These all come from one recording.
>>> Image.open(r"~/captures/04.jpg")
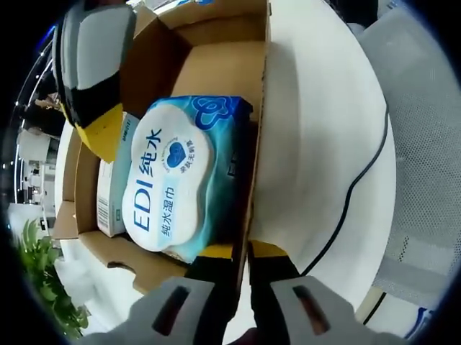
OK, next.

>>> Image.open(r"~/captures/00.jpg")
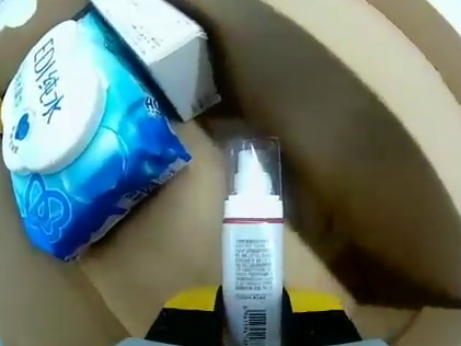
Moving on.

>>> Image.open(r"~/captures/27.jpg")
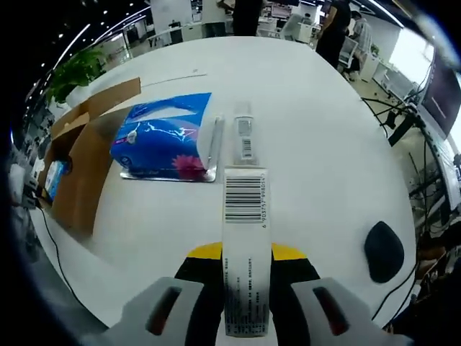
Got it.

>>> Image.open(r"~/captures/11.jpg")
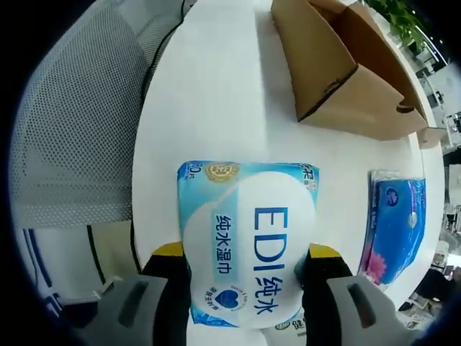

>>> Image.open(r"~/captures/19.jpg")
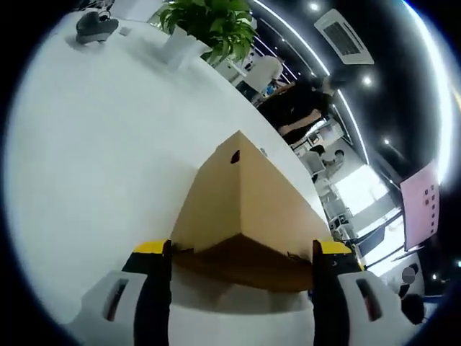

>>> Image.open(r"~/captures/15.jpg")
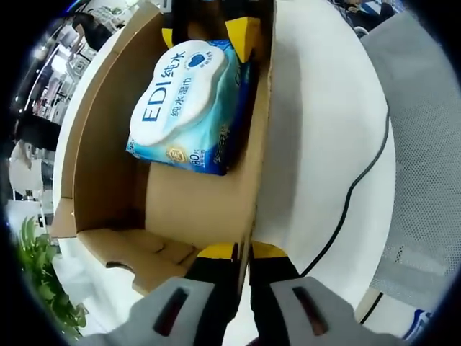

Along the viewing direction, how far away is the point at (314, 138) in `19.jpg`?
3384 mm

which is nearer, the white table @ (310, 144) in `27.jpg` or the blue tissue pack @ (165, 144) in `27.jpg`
the blue tissue pack

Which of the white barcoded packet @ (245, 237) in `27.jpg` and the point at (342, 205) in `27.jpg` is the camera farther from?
the point at (342, 205) in `27.jpg`

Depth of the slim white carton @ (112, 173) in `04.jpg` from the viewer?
96 mm

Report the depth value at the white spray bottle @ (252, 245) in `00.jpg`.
96 mm

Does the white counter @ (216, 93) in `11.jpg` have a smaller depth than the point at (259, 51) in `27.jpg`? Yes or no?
yes

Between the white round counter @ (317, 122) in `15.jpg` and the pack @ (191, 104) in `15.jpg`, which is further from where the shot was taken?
the white round counter

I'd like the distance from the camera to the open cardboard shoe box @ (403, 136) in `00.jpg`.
45 mm

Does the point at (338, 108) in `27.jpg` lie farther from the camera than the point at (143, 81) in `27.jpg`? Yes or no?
no

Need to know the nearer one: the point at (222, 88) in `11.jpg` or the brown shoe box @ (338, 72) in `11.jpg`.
the brown shoe box @ (338, 72) in `11.jpg`

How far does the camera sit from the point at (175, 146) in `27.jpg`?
143 mm

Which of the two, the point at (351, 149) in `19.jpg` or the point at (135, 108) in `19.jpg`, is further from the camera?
the point at (351, 149) in `19.jpg`

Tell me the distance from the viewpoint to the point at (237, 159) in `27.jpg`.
164 mm

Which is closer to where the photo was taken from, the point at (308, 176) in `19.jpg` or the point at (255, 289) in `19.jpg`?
the point at (255, 289) in `19.jpg`

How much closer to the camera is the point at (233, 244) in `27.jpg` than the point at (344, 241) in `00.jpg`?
43 mm

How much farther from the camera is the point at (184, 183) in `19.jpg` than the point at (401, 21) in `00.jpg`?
89 mm

